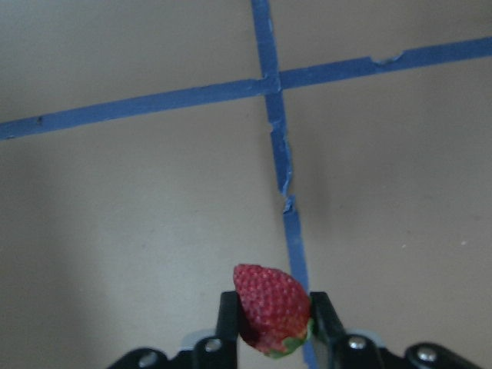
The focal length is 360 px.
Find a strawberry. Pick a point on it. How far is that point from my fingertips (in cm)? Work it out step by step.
Where the fingertips would meet: at (274, 314), depth ≈ 16.0 cm
Strawberry: at (275, 324), depth ≈ 13.6 cm
Ahead = object depth − fingertip depth = 13.6 − 16.0 = -2.4 cm
Right of the fingertips ≈ -0.1 cm
Down from the fingertips ≈ -0.5 cm
Distance = √(ahead² + right² + down²) = √((-2.4)² + (-0.1)² + (-0.5)²) = 2.5 cm
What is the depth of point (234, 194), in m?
0.207
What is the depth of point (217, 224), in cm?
21.1
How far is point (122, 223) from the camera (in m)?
0.215
